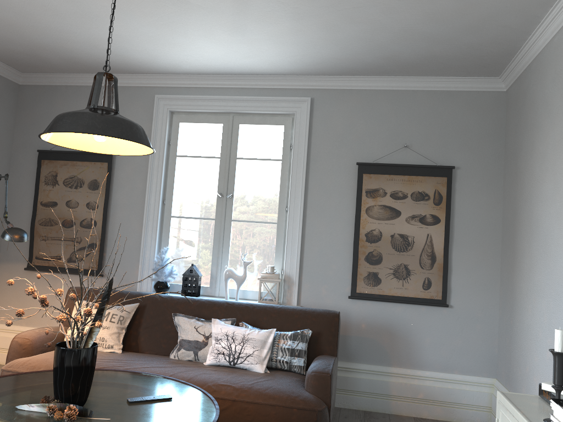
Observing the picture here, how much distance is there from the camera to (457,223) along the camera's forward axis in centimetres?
395

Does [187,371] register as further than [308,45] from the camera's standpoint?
No

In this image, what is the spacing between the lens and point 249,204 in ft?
14.1

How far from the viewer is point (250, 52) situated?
12.4 ft

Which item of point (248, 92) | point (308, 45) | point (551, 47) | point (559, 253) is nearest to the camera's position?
point (559, 253)

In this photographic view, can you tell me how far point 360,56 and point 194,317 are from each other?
229 cm

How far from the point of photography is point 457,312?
3889 millimetres

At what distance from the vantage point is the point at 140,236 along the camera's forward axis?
4.40 metres

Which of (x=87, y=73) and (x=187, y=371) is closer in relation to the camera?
(x=187, y=371)

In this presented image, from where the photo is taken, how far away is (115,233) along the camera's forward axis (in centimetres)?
445

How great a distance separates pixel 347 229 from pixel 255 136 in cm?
116

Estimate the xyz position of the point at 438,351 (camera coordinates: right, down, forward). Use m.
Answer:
(1.25, 1.15, 3.89)

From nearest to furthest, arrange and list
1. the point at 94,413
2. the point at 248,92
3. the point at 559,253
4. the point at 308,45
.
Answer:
the point at 94,413, the point at 559,253, the point at 308,45, the point at 248,92

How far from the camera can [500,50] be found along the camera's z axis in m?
3.42

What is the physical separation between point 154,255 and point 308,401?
7.01 feet

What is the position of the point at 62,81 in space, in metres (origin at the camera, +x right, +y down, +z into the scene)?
(-2.09, -1.21, 4.65)

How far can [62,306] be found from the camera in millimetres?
2150

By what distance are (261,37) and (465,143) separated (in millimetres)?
1863

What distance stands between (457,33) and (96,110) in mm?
2364

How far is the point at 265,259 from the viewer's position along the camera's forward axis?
4236mm

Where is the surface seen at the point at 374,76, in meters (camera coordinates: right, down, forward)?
(0.78, -1.10, 4.09)

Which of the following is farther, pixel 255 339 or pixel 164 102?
pixel 164 102

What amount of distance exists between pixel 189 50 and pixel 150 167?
1149 millimetres
